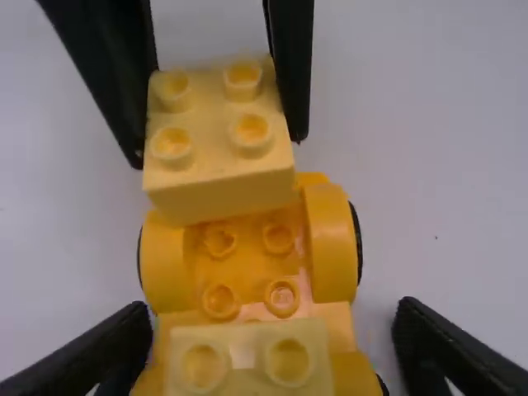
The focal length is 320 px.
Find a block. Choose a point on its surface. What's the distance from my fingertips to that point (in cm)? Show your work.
Where the fingertips would meet: at (272, 318), depth ~ 9.5 cm
Block: at (219, 157), depth ~ 6.8 cm
Ahead = object depth - fingertip depth = 6.8 - 9.5 = -2.7 cm
Right of the fingertips ~ -1.2 cm
Down from the fingertips ~ -4.4 cm
Total distance = sqrt(ahead**2 + right**2 + down**2) = sqrt((-2.7)**2 + (-1.2)**2 + (-4.4)**2) = 5.3 cm
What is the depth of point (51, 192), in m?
0.128
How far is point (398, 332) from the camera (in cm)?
9.3
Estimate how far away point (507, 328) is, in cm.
9.8
